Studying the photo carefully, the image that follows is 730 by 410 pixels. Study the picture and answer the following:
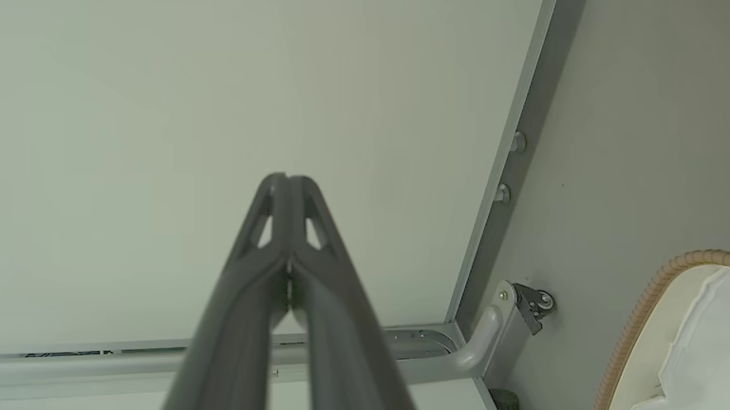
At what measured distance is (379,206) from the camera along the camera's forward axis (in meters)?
0.800

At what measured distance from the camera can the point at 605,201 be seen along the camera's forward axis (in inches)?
27.37

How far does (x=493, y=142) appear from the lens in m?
0.782

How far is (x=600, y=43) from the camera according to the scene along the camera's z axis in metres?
0.676

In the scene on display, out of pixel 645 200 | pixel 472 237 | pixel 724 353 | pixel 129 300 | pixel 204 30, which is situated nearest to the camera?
pixel 724 353

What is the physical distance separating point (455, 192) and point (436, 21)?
0.299 meters

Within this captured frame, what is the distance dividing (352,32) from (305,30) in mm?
65

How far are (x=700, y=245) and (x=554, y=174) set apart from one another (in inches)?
9.56

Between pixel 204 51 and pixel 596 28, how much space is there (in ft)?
1.755

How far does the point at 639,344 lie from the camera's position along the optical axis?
0.473 m

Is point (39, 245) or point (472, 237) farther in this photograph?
point (472, 237)

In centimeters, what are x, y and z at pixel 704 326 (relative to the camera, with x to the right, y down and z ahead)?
(28.3, 10.1, 45.7)

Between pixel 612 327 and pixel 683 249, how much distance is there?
0.160m

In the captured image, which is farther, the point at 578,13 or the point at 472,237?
the point at 472,237

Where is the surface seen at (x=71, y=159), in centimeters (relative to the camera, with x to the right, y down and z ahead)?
(-41.7, -6.0, 59.8)

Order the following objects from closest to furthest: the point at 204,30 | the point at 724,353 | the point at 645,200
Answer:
the point at 724,353 → the point at 204,30 → the point at 645,200

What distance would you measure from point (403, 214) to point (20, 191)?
0.609 meters

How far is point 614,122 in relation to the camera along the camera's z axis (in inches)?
26.22

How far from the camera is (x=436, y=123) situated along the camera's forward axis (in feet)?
2.399

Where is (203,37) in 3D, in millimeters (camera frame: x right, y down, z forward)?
(-206, -216, 558)

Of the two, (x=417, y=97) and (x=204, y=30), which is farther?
(x=417, y=97)

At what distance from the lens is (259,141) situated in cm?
66.8

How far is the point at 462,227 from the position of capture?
87.8 cm
